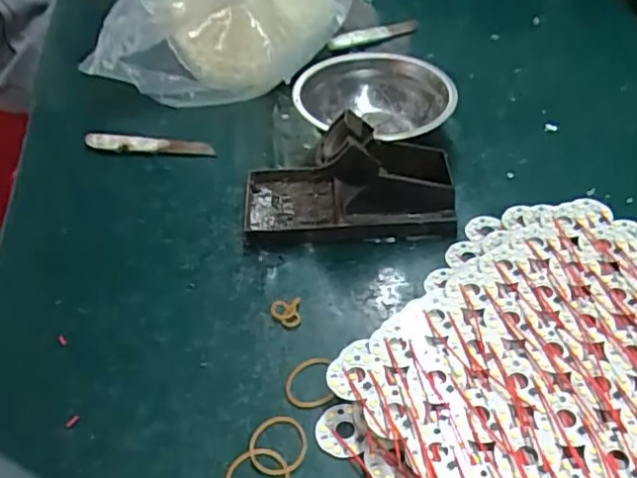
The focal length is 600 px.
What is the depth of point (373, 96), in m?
0.48
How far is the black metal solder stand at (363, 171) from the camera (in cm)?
42.2
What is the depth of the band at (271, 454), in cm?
31.9
